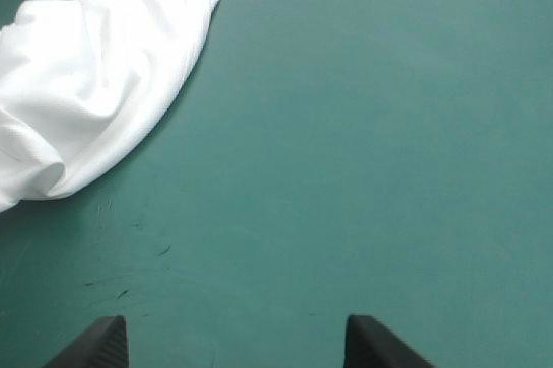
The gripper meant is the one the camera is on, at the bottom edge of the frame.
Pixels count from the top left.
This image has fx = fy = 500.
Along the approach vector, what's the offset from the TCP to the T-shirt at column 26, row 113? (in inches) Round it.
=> ~6 in
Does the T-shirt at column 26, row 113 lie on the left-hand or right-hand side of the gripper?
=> left
